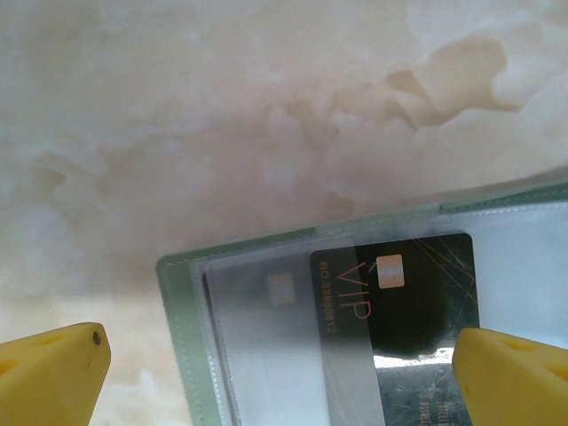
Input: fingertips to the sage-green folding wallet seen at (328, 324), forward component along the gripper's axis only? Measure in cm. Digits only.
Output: 2.8
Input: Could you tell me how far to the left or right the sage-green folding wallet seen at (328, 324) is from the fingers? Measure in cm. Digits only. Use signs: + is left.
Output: -1.8
